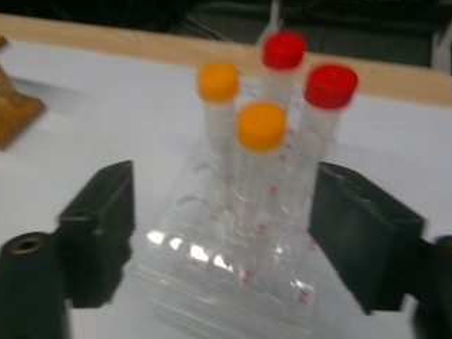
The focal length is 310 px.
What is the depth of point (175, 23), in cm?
169.7
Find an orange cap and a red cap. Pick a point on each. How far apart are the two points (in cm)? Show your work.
Orange cap: at (261, 118), depth ≈ 12.5 cm
Red cap: at (332, 77), depth ≈ 12.8 cm
Offset in the image plane ≈ 3.5 cm
Depth offset = 12.8 − 12.5 = 0.3 cm
Distance = √(offset in the image plane² + depth offset²) = √(3.5² + 0.3²) = 3.5 cm
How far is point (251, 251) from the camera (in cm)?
14.5
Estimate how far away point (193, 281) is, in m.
0.139
